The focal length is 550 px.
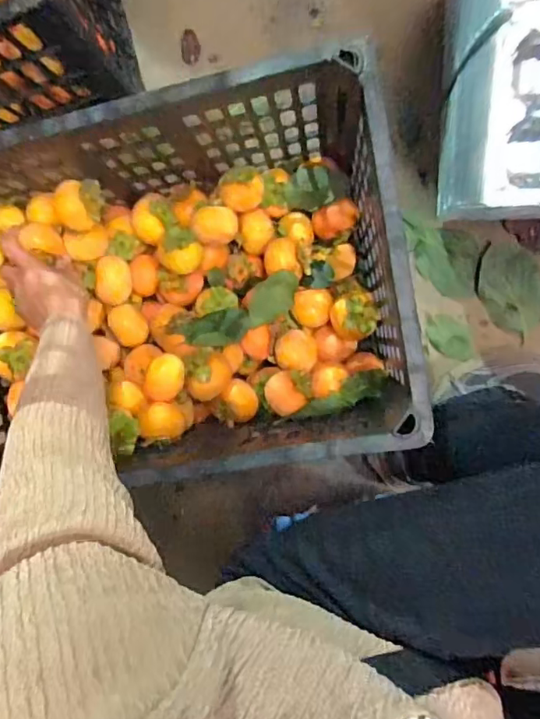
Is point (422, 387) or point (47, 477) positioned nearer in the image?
point (47, 477)

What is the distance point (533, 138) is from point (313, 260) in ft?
0.89

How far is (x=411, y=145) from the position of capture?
750mm

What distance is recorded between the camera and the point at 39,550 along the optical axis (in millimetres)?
276

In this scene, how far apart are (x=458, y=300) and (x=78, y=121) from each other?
506 mm

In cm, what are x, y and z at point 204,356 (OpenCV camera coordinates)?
(-7.7, -0.3, 62.9)

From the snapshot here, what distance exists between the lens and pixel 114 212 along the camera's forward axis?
69.8 cm

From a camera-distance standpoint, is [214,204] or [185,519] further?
[185,519]

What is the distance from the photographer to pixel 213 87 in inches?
19.01

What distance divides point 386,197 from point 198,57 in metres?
0.46

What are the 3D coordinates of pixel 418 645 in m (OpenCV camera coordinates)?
(0.109, 0.210, 0.401)

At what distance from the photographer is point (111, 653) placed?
210mm

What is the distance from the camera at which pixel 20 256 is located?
580 mm

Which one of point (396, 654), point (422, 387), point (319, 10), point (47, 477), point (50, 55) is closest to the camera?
point (47, 477)

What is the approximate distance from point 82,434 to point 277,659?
0.768ft

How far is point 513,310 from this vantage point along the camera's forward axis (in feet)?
2.37

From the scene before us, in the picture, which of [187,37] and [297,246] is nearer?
[297,246]

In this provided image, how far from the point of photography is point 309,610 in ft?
1.38

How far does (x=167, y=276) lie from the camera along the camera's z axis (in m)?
0.69

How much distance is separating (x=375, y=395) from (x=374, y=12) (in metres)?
0.51

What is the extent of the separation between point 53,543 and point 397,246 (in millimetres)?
340

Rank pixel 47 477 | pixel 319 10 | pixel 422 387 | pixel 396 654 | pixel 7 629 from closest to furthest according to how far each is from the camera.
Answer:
pixel 7 629
pixel 47 477
pixel 396 654
pixel 422 387
pixel 319 10

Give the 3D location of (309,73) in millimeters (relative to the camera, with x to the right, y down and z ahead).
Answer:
(34, -252, 489)
